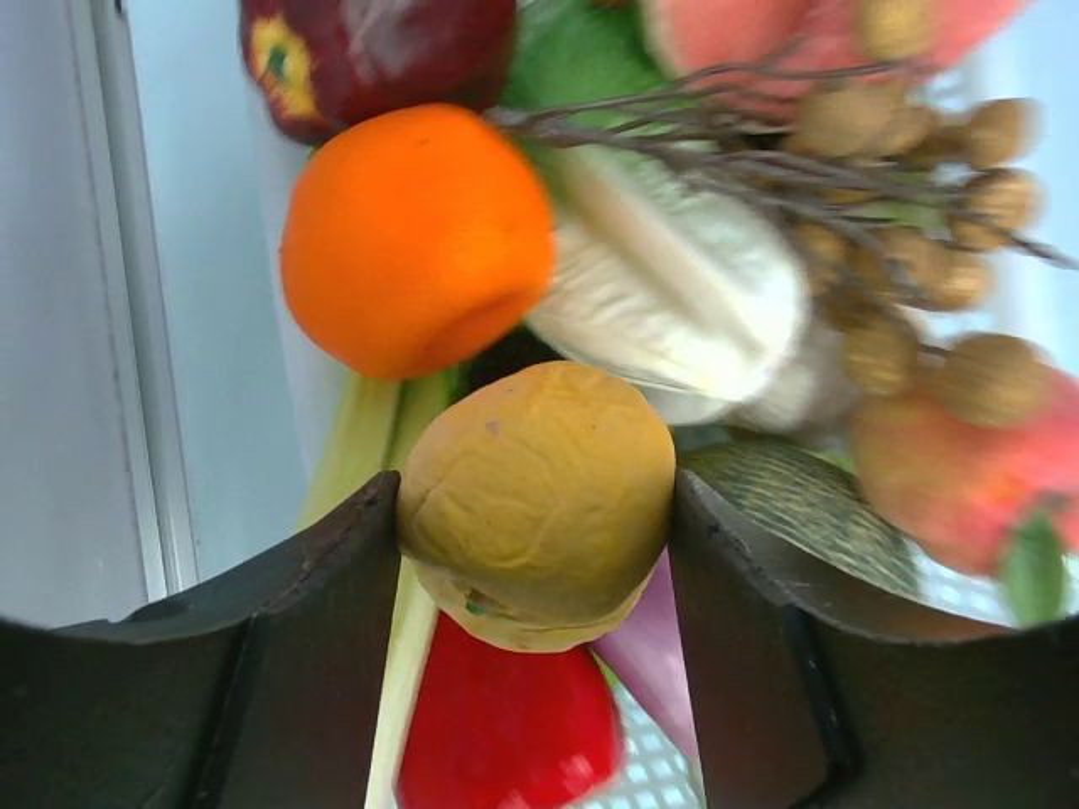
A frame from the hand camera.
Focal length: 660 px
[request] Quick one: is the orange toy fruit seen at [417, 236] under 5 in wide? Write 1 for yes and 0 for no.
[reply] 1
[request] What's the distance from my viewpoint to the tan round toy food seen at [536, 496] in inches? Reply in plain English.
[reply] I'd say 4.9 in.
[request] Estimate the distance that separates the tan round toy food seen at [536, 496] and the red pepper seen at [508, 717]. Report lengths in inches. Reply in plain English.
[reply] Close to 3.8 in.
